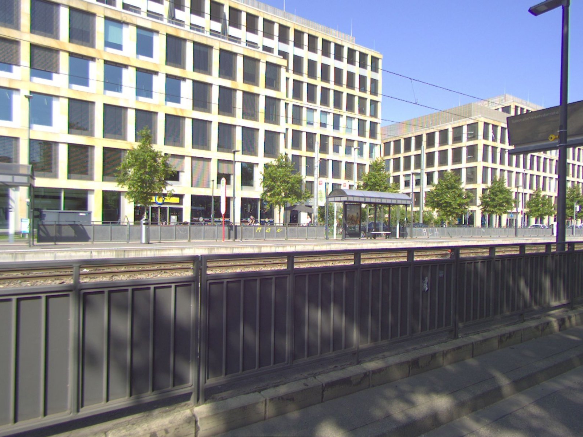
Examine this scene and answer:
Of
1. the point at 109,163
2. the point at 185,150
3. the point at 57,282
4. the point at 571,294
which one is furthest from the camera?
the point at 185,150

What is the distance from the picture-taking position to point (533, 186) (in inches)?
2475

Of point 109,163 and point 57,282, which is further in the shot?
point 109,163

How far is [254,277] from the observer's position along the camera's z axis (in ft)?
21.9

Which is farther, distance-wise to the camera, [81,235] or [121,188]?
[121,188]

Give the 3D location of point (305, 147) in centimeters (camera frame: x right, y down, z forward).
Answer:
(206, -1086, 5728)

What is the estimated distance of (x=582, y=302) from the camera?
5.77 meters

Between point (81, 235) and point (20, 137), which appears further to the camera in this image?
point (20, 137)

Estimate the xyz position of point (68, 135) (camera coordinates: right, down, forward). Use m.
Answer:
(-18.96, -6.74, 29.50)

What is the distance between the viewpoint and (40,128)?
94.2ft

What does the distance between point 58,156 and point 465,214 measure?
45.1m

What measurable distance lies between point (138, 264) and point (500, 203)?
183 feet

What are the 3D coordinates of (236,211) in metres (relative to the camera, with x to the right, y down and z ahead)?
(-6.00, -0.70, 38.51)

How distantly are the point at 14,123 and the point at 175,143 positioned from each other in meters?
13.0

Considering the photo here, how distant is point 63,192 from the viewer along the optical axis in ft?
97.5

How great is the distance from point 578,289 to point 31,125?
35.3 metres

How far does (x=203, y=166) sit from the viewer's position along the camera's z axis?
3662 cm

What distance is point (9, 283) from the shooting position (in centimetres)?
778

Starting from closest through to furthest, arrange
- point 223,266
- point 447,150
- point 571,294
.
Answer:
point 571,294 < point 223,266 < point 447,150

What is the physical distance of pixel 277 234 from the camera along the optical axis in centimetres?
2038

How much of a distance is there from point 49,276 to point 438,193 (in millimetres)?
46480

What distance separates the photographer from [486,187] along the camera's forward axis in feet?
181

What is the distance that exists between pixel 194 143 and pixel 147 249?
2577 centimetres
